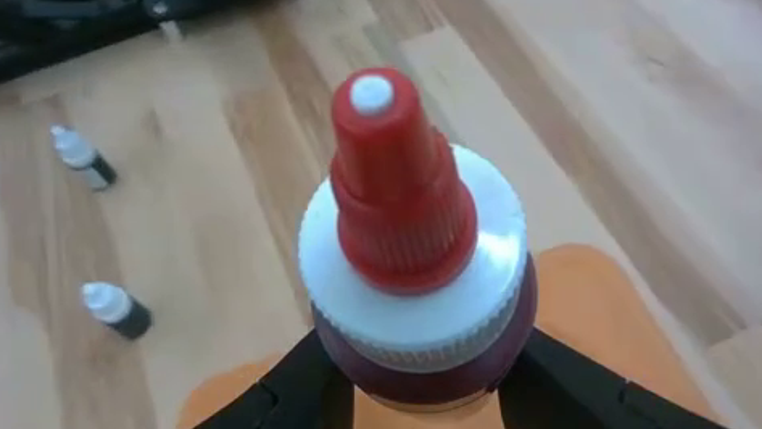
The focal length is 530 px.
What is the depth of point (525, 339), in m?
0.083
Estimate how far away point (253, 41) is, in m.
0.389
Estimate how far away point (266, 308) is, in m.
0.288
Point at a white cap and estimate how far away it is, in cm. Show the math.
Location: (105, 297)
Opposite edges: (81, 289), (128, 313)
Size in pixels = √((128 − 81)² + (313 − 289)²) = 53 px
Actual size ≈ 2.5 cm
Distance from the camera = focal length × actual size / size in pixels = 530 × 2.5 / 53 = 25.0 cm
